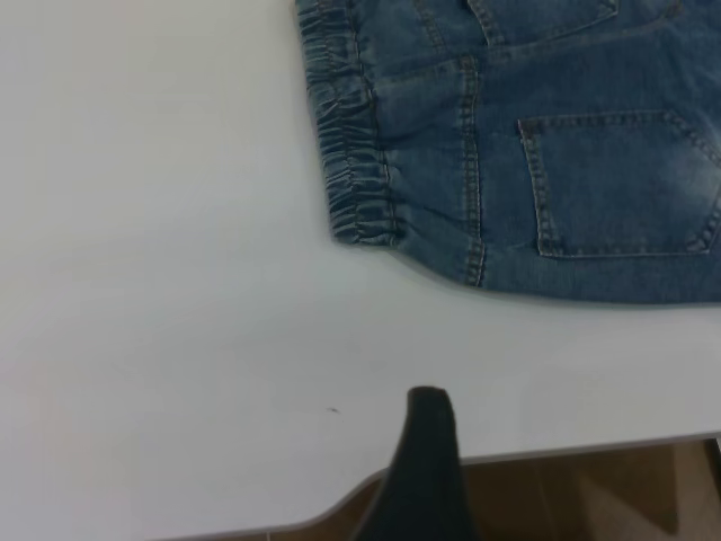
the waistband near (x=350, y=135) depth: 46.9 centimeters
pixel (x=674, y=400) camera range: 40.5 centimeters
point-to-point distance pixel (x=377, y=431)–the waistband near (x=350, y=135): 20.1 centimeters
